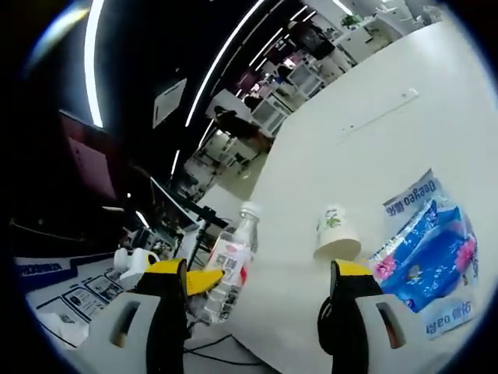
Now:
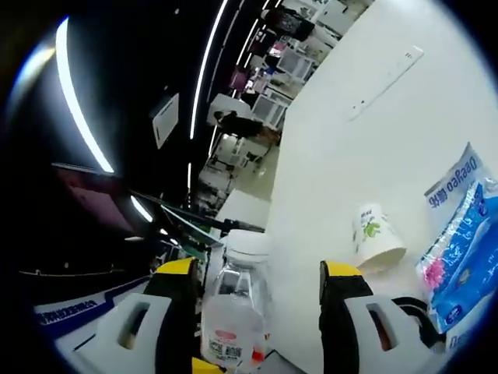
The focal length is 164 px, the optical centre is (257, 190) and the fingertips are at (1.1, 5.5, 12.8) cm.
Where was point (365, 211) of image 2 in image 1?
[330, 209]
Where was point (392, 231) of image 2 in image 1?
[350, 226]
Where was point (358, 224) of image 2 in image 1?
[322, 218]
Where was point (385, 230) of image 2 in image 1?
[344, 225]
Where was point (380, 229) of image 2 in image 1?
[340, 223]
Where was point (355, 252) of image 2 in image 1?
[318, 238]
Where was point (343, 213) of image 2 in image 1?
[312, 213]
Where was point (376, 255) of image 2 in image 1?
[333, 241]
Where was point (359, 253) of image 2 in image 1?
[321, 239]
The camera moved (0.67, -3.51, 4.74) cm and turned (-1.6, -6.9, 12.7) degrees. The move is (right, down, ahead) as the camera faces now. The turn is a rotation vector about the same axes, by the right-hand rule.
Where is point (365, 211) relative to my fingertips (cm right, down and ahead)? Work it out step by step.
Match in image 1: (330, 209)
Lens distortion: too large to triangulate
Depth: about 19.1 cm
Right of the camera: about 15.0 cm
Down from the camera: about 3.0 cm
From the fingertips = (right, down, depth) - fingertips = (15.0, 3.0, 19.1) - (1.1, 5.5, 12.8) = (13.9, -2.5, 6.3) cm
Between the fingers? no
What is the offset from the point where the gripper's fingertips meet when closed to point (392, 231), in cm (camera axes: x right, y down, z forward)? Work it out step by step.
Match in image 1: (350, 226)
Lens distortion: too large to triangulate
Depth: about 14.4 cm
Right of the camera: about 16.4 cm
Down from the camera: about 4.9 cm
From the fingertips = (right, down, depth) - fingertips = (16.4, 4.9, 14.4) - (1.1, 5.5, 12.8) = (15.3, -0.6, 1.6) cm
Between the fingers? no
